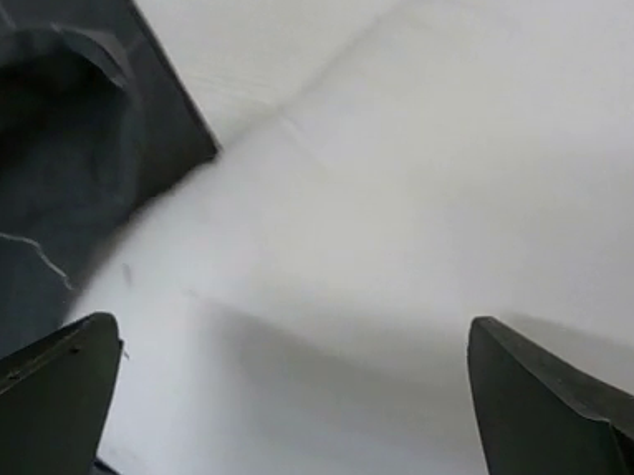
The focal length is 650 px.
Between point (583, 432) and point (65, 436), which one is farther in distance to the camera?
point (65, 436)

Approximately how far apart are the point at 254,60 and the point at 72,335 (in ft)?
0.871

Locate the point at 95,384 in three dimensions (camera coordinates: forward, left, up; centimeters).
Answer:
(13.4, 4.6, -3.1)

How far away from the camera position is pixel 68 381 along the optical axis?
0.393 feet

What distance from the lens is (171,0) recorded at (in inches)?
14.60

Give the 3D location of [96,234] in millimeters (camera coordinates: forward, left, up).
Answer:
(235, 80, 1)

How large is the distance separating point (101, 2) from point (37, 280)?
0.207 meters

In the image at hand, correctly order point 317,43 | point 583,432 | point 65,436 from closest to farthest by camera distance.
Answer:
1. point 583,432
2. point 65,436
3. point 317,43

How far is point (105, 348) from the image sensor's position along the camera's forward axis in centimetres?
14.1

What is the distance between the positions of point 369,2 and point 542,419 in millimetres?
298

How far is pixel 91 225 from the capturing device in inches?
9.28

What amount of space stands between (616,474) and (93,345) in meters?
0.100

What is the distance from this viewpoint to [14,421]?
0.099 meters

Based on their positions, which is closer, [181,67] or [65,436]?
[65,436]

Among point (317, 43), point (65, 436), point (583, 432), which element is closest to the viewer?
point (583, 432)

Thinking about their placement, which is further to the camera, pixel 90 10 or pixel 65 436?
pixel 90 10

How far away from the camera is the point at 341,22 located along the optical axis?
35.6 centimetres

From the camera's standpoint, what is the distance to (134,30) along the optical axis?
1.217 feet

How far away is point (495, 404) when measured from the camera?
12.6 cm

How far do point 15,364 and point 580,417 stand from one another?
8.8 centimetres

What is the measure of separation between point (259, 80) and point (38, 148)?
0.153m

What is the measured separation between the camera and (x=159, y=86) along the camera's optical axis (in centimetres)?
36.8

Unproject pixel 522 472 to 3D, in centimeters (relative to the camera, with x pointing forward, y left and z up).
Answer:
(10.9, -3.5, -4.0)
